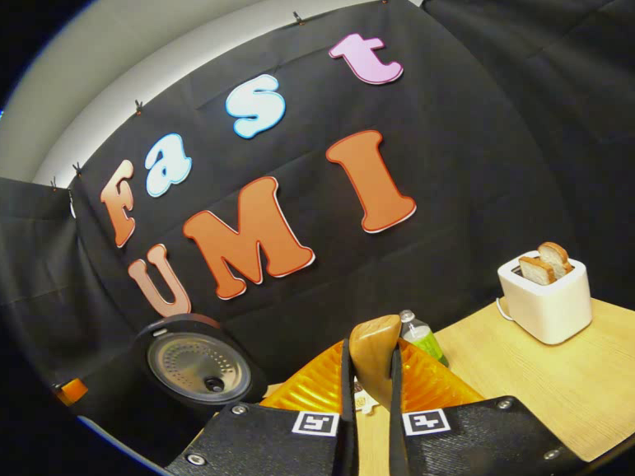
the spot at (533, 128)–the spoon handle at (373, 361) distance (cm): 93
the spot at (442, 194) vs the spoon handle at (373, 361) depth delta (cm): 55
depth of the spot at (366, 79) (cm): 67
